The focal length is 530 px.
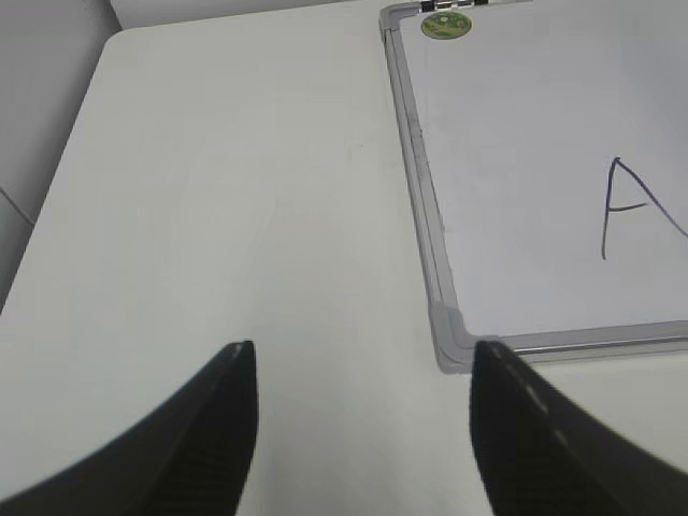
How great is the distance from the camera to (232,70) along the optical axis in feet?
1.974

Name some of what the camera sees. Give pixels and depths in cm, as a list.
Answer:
- white table [215,194]: 48.2 cm

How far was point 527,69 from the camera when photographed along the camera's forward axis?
0.538 m

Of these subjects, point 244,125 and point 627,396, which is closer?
point 627,396

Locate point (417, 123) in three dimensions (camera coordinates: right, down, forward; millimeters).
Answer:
(70, -112, 505)

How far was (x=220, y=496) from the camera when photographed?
0.309 ft

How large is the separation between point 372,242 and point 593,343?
17.5cm

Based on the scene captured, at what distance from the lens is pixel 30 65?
1.754ft

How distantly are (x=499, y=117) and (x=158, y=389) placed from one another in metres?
0.373

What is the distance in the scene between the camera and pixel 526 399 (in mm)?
90

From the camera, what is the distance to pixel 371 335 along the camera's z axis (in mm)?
377

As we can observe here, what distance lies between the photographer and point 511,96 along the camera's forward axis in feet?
1.691

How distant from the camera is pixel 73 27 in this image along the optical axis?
619 mm

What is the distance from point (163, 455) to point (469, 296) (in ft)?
1.079

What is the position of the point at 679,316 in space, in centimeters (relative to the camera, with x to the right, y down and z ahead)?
(22.4, 5.1, 35.6)

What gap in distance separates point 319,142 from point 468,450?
0.307 m

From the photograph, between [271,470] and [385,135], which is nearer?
[271,470]
